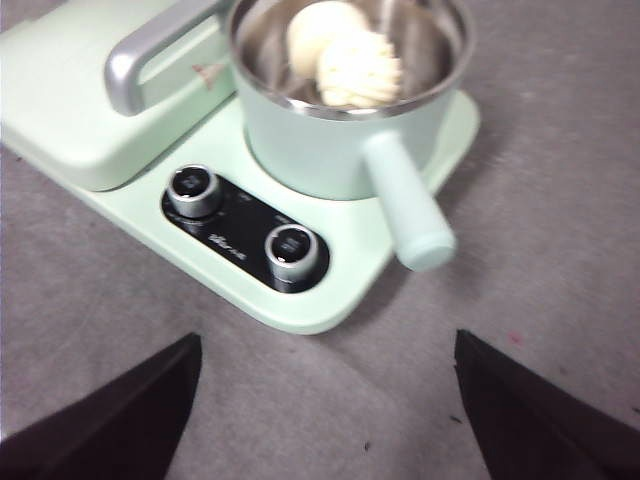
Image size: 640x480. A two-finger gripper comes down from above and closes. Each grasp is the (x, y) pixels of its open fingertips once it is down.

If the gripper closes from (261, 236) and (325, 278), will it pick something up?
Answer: Yes

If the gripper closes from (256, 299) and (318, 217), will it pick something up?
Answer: No

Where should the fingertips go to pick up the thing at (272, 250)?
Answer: [[251, 260], [333, 254]]

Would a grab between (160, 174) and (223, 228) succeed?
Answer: Yes

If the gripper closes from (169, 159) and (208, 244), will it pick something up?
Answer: Yes

